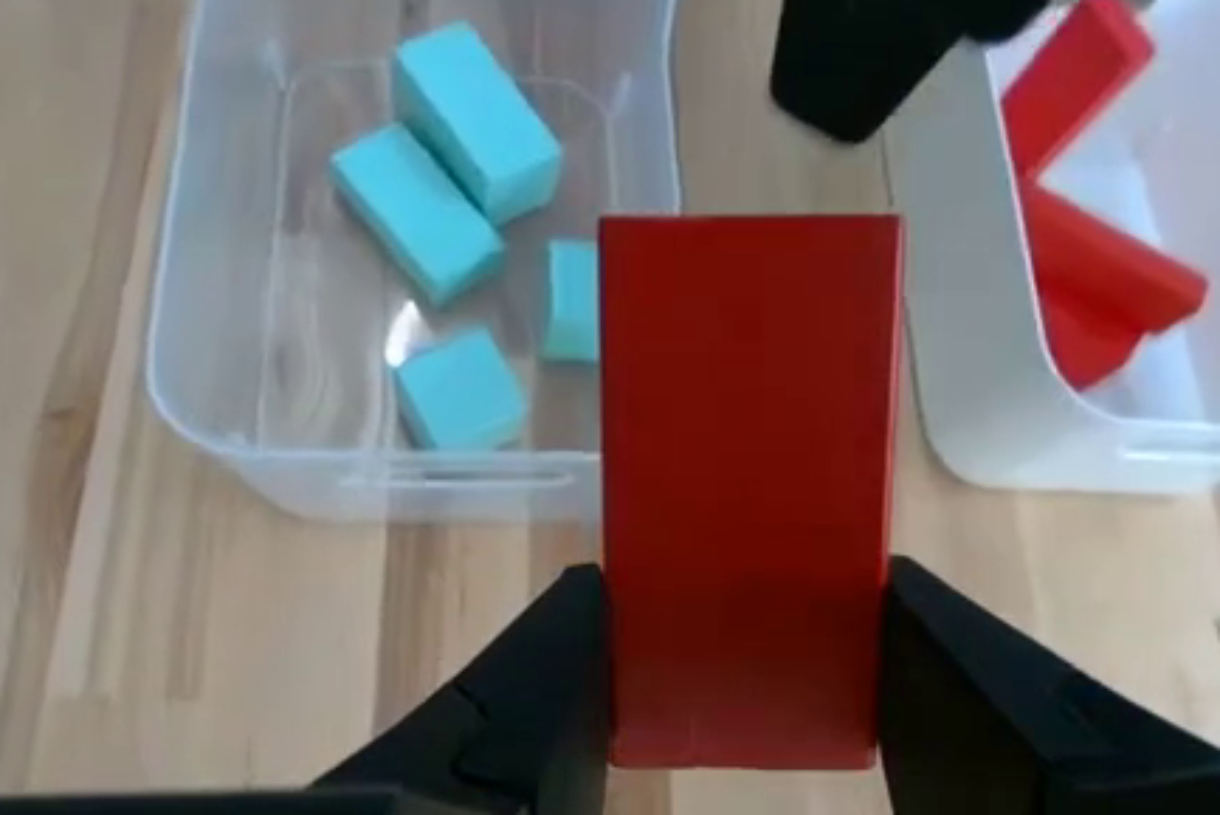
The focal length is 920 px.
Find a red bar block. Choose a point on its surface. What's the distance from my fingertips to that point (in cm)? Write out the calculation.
Where the fingertips would meet: pixel (733, 602), depth ≈ 10.9 cm
Red bar block: pixel (748, 486), depth ≈ 9.4 cm
Forward = object depth - fingertip depth = 9.4 - 10.9 = -1.5 cm
Right of the fingertips ≈ 0.0 cm
Down from the fingertips ≈ -1.4 cm
Straight-line distance = √(forward² + right² + down²) = √((-1.5)² + 0.0² + (-1.4)²) = 2.1 cm
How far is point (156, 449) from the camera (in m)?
0.28
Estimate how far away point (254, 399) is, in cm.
28.9
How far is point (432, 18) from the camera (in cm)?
35.8
